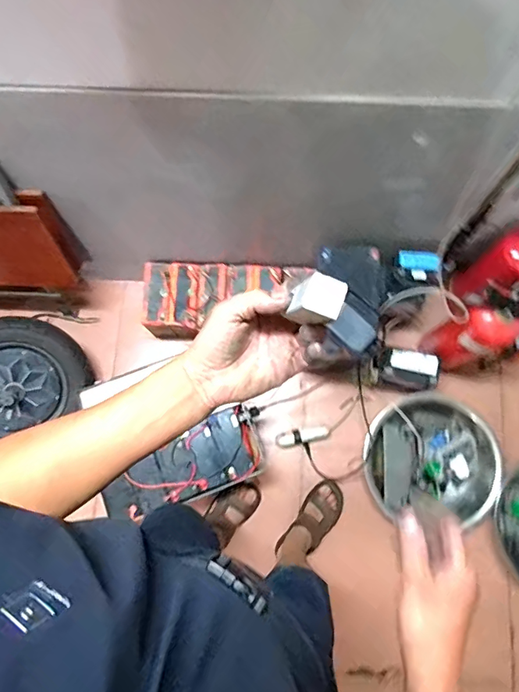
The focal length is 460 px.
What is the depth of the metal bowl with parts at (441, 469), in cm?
128.5
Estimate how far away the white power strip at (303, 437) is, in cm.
135.6
